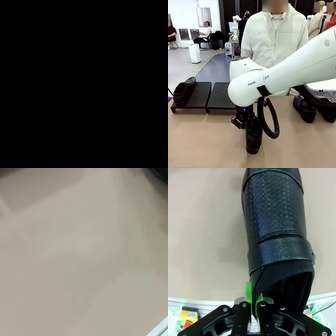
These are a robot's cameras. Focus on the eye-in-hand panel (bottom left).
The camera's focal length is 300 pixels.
i need the depth for the spot at pixel [125, 222]
Options: 50.6 cm | 24.8 cm | 103.1 cm
Answer: 50.6 cm
i need the depth for the spot at pixel [50, 226]
Options: 47.2 cm | 30.4 cm
Answer: 47.2 cm
i need the depth for the spot at pixel [143, 279]
Options: 47.9 cm | 144.1 cm | 27.7 cm | 83.1 cm
Answer: 47.9 cm
i need the depth for the spot at pixel [107, 183]
Options: 52.3 cm | 31.8 cm
Answer: 52.3 cm
i need the depth for the spot at pixel [39, 323]
Options: 156.2 cm | 41.9 cm | 21.7 cm | 80.9 cm
Answer: 41.9 cm
